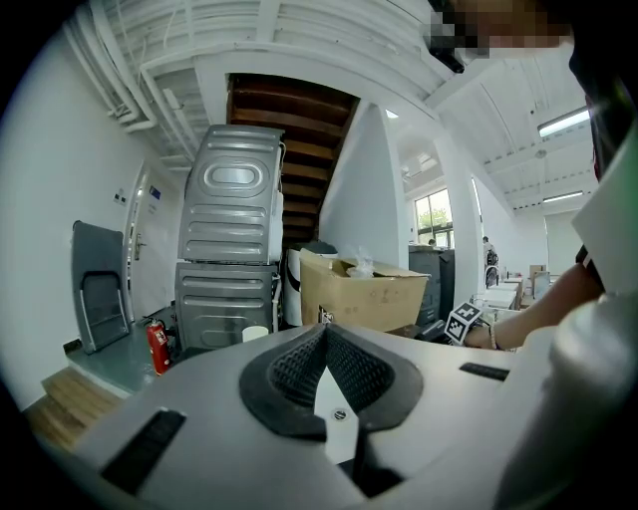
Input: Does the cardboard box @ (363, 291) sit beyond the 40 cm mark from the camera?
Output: yes
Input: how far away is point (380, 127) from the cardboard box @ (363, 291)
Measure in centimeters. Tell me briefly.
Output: 141.7 cm
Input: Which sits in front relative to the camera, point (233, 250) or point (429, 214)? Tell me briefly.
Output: Point (233, 250) is closer.
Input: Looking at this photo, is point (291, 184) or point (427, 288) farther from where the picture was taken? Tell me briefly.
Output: Farther: point (291, 184)
